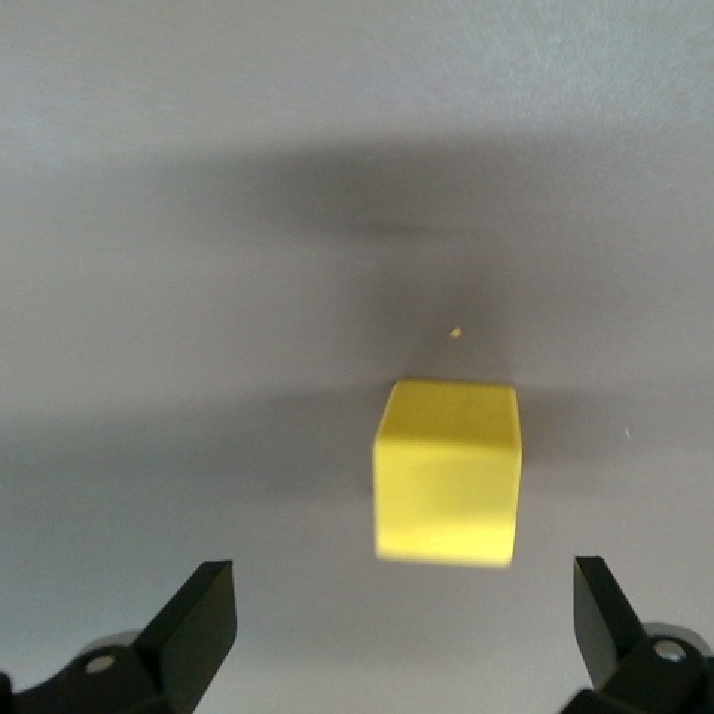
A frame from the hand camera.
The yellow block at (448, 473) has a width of 4.6 centimetres.
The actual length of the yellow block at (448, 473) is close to 6.8 centimetres.
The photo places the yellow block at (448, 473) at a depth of 18.1 centimetres.
